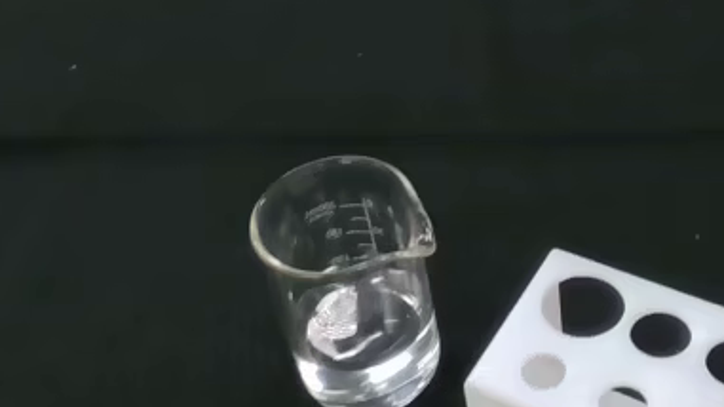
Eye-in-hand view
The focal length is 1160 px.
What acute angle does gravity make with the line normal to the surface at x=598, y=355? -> 3°.
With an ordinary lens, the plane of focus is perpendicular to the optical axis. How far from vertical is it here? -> 45°.
